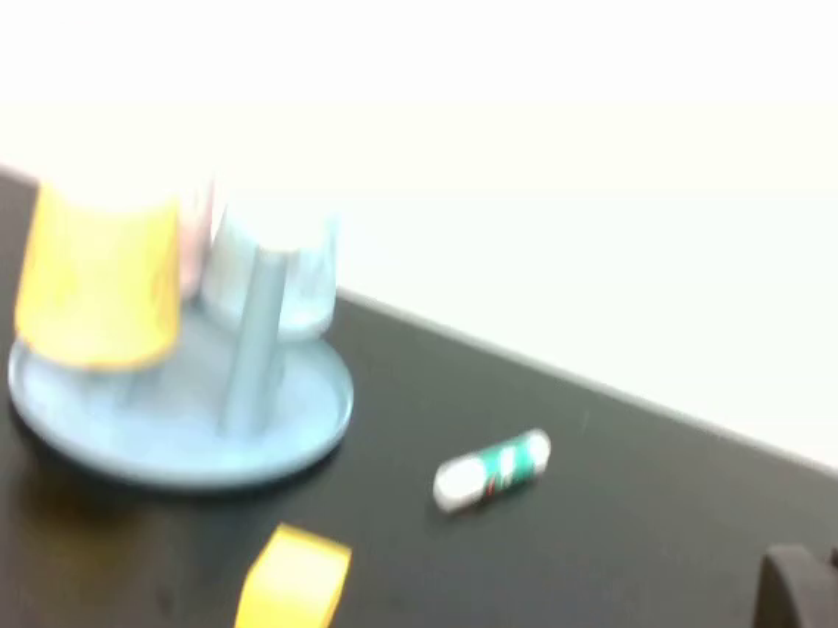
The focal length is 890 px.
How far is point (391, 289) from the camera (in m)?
0.647
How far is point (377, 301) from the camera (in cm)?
62.5
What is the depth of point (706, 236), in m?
0.579
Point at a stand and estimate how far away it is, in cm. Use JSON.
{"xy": [296, 429], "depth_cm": 47.3}
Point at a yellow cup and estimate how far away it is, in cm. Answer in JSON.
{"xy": [96, 277], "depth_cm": 38.6}
